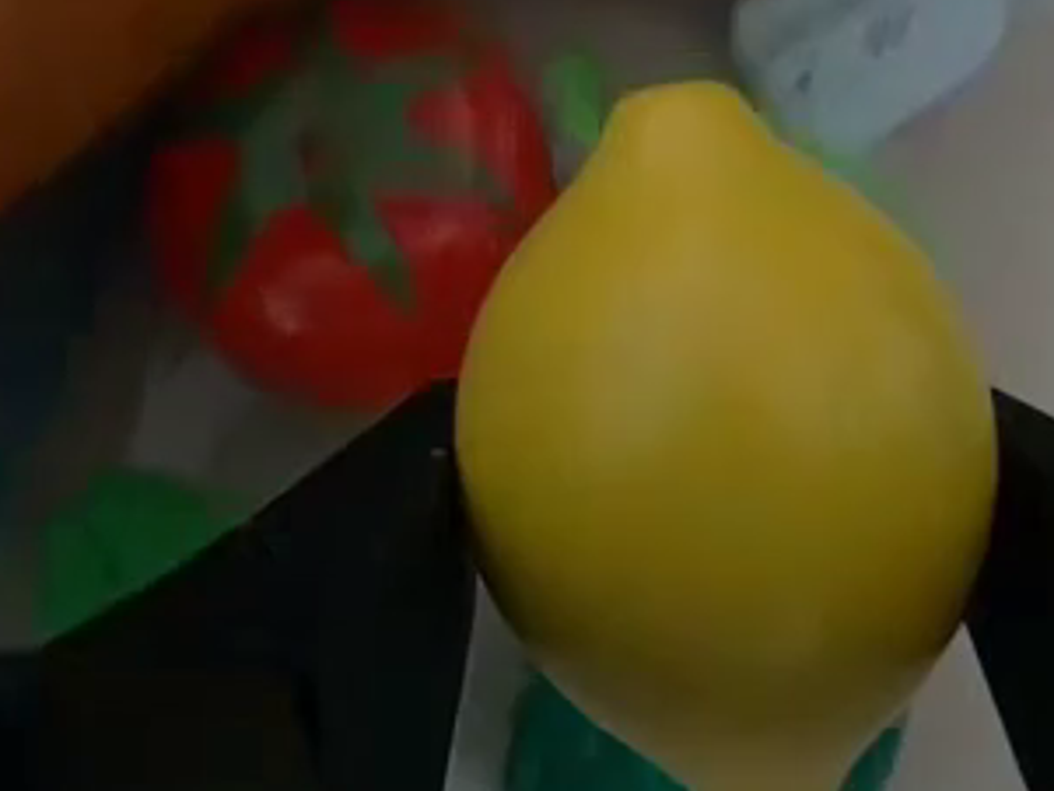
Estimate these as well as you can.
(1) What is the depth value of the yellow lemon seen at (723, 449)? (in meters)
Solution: The camera is 0.078 m from the yellow lemon seen at (723, 449).
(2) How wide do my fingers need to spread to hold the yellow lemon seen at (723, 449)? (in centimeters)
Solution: Around 4.5 cm across.
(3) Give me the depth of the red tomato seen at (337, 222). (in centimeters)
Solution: Estimated at 13.7 cm.
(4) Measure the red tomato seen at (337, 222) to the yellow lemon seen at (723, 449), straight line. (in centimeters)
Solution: About 7.4 cm, straight-line.
